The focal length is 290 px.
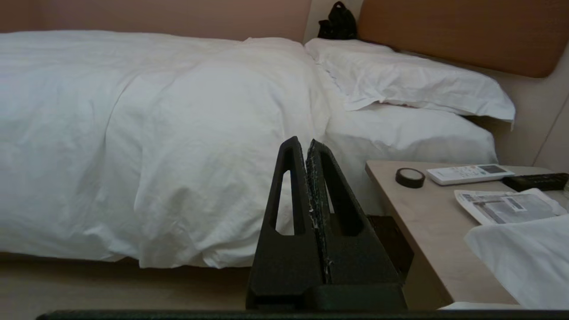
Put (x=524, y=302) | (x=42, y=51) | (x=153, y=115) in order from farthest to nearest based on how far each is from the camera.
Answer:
1. (x=42, y=51)
2. (x=153, y=115)
3. (x=524, y=302)

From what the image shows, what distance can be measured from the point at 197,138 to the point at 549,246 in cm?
54.4

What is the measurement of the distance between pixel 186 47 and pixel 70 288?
1123 millimetres

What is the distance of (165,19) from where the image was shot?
104.60 inches

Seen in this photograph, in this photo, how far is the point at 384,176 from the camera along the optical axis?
599 millimetres

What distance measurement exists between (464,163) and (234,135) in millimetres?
556

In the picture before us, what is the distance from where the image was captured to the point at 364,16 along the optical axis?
200.7cm

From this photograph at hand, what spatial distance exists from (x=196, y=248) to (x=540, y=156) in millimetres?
867

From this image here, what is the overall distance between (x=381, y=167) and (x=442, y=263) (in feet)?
0.902

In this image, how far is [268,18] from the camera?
2722mm

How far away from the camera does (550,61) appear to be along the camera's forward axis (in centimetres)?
69.1

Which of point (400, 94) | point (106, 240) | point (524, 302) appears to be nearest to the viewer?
point (524, 302)

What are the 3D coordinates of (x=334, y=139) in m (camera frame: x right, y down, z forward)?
(0.117, -0.051, 0.687)

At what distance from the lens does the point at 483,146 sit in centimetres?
70.9

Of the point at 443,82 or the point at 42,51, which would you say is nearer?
the point at 443,82

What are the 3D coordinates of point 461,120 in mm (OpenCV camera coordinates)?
(467, -107, 763)

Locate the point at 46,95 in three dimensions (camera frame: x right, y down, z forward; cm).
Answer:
(-56.6, -15.5, 67.9)

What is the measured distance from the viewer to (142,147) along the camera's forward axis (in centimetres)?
61.3

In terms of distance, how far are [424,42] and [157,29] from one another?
2436 millimetres

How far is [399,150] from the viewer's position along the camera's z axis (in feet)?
2.245

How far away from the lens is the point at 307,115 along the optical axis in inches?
24.70

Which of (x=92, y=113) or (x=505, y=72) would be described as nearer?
(x=92, y=113)

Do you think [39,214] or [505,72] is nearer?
[39,214]
